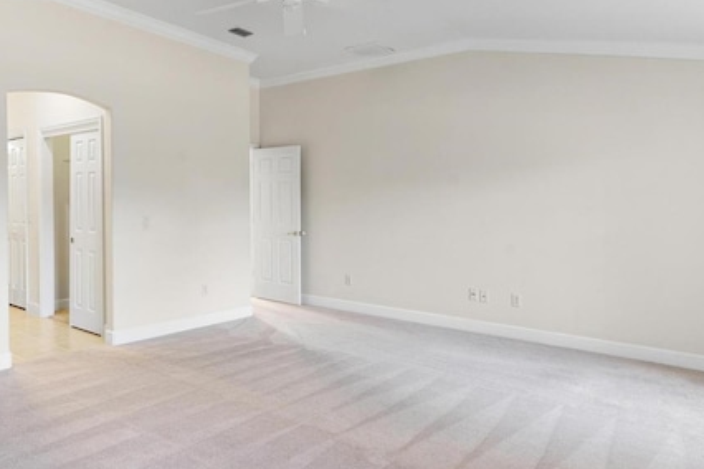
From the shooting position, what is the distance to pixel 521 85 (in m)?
5.56

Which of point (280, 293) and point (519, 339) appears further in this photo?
point (280, 293)

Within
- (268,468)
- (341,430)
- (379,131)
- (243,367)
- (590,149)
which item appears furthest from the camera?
(379,131)

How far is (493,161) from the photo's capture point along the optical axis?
577 centimetres

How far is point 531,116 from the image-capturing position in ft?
18.1

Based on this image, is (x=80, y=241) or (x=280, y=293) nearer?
(x=80, y=241)

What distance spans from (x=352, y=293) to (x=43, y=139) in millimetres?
4079

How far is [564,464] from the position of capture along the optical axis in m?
3.09

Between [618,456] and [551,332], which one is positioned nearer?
[618,456]

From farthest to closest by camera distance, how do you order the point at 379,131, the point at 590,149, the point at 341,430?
the point at 379,131 → the point at 590,149 → the point at 341,430

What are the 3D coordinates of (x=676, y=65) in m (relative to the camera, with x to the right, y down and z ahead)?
(2.71, -1.44, 4.90)

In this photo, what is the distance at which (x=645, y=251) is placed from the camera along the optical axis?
5080 mm

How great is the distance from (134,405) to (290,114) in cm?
465

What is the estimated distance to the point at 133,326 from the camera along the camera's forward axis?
5079mm

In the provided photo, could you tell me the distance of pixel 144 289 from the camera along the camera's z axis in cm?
520

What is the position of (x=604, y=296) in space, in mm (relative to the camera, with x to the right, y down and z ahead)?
(2255, 552, 5278)

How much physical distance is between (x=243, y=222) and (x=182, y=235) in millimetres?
880

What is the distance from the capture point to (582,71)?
5250 mm

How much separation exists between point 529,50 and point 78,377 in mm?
4996

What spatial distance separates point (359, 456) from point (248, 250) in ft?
12.0

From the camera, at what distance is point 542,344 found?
5567mm

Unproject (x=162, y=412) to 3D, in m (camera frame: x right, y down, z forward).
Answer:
(-1.23, 1.15, 3.46)

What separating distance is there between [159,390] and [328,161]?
387 centimetres
